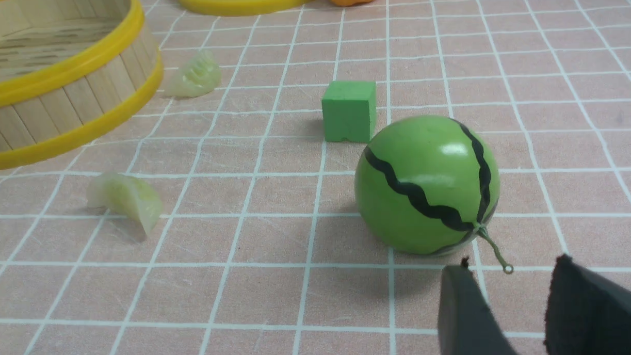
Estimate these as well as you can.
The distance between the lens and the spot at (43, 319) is 11 inches.
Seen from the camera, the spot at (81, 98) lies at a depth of 15 inches.
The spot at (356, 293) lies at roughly 10 inches from the camera.
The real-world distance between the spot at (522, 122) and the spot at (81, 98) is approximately 13 inches.
